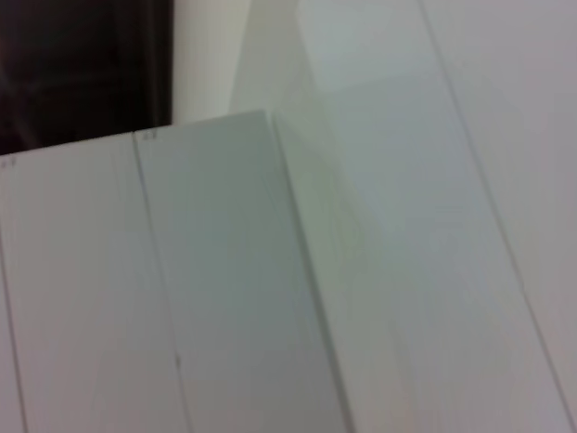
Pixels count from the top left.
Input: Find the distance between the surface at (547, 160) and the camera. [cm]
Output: approx. 57 cm
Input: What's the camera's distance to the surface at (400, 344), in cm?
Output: approx. 99 cm
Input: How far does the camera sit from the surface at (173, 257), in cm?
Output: approx. 150 cm
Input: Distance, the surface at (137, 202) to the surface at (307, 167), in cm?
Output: approx. 48 cm
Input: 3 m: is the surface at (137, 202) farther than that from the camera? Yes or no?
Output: no
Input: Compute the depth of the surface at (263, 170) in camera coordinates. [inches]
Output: approx. 63 in
